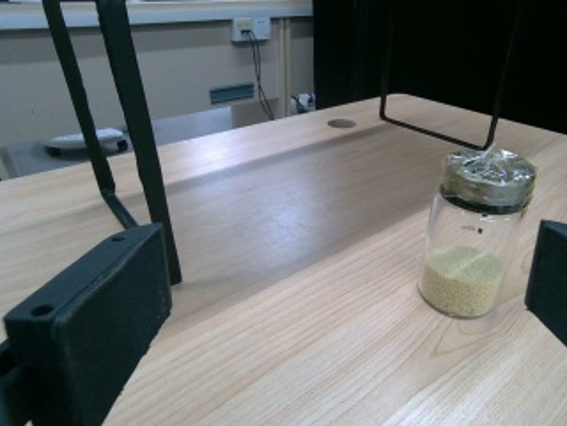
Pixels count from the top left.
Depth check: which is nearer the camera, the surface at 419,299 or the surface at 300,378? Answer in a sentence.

Between the surface at 419,299 and the surface at 300,378, the one closer to the camera is the surface at 300,378.

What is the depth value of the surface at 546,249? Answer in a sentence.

The surface at 546,249 lies at roughly 9.1 centimeters from the camera.

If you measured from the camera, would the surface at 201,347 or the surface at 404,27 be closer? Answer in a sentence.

Between the surface at 201,347 and the surface at 404,27, the lens is nearest to the surface at 201,347.

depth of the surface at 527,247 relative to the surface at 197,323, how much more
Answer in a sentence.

Relative to the camera, the surface at 527,247 is deeper than the surface at 197,323 by 6.7 centimeters.

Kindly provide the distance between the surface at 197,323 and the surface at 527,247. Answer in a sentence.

Between the surface at 197,323 and the surface at 527,247, the distance is 31.5 centimeters.

